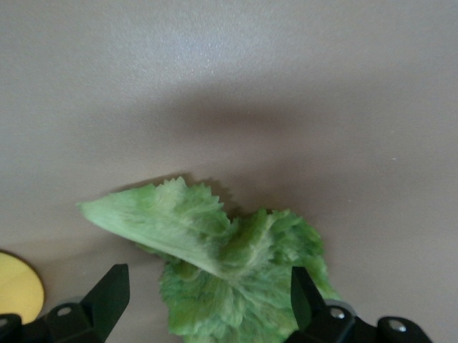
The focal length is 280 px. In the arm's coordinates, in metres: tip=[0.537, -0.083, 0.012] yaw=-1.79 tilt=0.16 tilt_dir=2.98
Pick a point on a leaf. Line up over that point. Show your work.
Leaf: at (236, 265)
Going straight down, the gripper lands at: (212, 273)
Error right in the picture: about 0.014 m
Error up in the picture: about 0.004 m
Picture right, in the arm's axes = (cos(yaw), sin(yaw)) = (cos(-1.79), sin(-1.79)) = (-0.217, -0.976)
Picture up, in the arm's axes = (-sin(yaw), cos(yaw)) = (0.976, -0.217)
Move = error right * picture right + error up * picture up = 0.014 * (-0.217, -0.976) + 0.004 * (0.976, -0.217) = (0.001, -0.015) m
Goal = tip + move = (0.537, -0.083) + (0.001, -0.015) = (0.538, -0.098) m
Distance to move = sqrt(0.001^2 + (-0.015)^2) = 0.015 m
Lined up before moving (within 0.02 m)? 0.015 < 0.02, so yes
